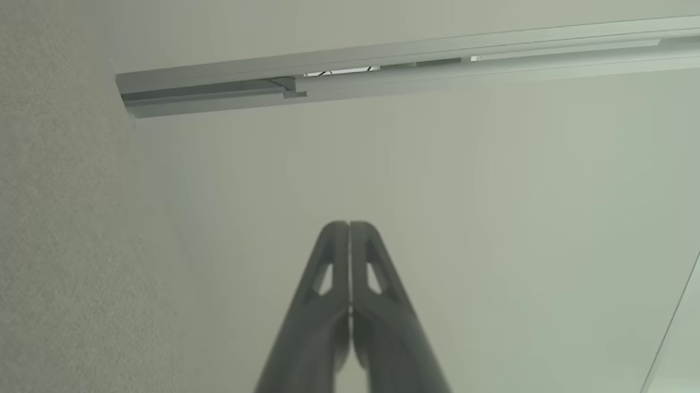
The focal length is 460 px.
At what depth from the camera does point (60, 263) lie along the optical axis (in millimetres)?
239

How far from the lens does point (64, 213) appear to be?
246 mm

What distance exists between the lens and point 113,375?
0.283 metres

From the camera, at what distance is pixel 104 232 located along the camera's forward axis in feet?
0.945

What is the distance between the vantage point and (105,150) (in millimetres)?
297

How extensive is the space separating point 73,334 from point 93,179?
9.1 centimetres

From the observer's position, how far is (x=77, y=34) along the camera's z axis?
0.275m

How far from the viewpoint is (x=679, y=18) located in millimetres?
471

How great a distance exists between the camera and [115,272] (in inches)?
11.79

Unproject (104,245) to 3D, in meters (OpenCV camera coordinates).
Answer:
(-0.153, 0.031, 0.287)

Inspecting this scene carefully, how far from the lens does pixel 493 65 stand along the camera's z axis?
0.536m

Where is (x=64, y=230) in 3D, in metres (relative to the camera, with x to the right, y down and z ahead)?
(-0.152, 0.018, 0.245)

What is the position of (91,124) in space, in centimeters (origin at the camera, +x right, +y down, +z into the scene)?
(-16.1, -4.5, 28.2)
